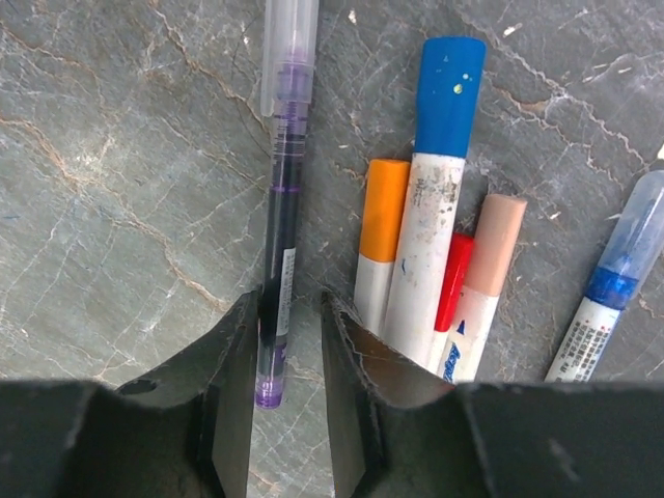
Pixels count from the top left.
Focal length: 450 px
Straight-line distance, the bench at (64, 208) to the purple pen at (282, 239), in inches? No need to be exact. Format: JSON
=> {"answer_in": 3}
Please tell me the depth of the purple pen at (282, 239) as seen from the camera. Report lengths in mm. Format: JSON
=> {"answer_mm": 137}
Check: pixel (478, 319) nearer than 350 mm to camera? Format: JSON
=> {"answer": true}
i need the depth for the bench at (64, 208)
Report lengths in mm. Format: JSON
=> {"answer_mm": 140}
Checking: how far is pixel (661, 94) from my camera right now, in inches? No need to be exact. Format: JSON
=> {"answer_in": 6}
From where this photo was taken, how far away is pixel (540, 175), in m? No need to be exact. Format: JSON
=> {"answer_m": 0.15}
